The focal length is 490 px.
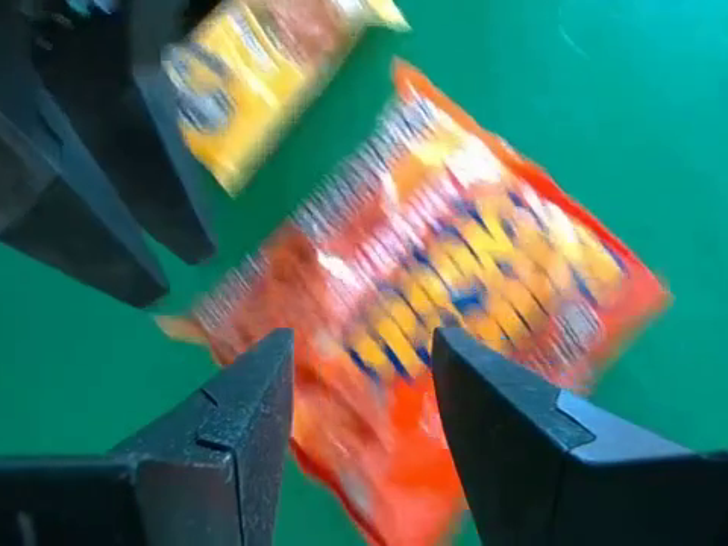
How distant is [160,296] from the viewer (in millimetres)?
119

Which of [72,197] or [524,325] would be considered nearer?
[72,197]

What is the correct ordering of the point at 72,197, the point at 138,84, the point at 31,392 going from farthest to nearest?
the point at 31,392, the point at 138,84, the point at 72,197

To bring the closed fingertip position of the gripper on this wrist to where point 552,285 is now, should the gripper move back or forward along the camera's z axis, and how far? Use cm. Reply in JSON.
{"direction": "forward", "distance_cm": 5.2}

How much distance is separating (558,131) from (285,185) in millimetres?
119

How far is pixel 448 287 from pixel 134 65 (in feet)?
0.37

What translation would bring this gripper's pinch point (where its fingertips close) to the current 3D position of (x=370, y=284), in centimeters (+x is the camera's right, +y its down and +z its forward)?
(0.0, -1.5, 5.7)

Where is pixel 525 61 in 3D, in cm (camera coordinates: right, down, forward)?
(7.1, -9.4, 22.5)

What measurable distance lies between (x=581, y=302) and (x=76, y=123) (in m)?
0.16

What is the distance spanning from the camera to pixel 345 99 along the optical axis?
0.771 ft

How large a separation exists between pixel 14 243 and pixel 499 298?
13.5 cm

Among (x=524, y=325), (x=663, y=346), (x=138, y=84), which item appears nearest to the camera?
(x=138, y=84)

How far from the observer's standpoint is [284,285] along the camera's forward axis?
0.17 metres

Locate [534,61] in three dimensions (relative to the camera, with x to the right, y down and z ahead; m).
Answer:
(0.075, -0.094, 0.224)

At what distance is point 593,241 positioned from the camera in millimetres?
165

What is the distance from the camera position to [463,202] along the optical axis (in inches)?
6.73

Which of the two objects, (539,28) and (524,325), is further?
(539,28)

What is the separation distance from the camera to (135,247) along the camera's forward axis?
113 mm

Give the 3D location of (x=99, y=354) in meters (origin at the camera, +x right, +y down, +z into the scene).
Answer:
(-0.120, 0.037, 0.216)

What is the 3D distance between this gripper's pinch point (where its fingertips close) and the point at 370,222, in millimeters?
73

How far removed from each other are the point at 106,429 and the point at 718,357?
0.774ft

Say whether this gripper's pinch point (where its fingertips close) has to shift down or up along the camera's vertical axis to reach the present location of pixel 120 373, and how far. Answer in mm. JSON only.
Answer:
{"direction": "down", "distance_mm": 26}

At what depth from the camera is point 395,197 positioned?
6.85 inches

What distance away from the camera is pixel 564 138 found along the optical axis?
0.691 ft

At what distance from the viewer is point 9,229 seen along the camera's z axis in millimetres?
105

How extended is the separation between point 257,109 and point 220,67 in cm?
2.8
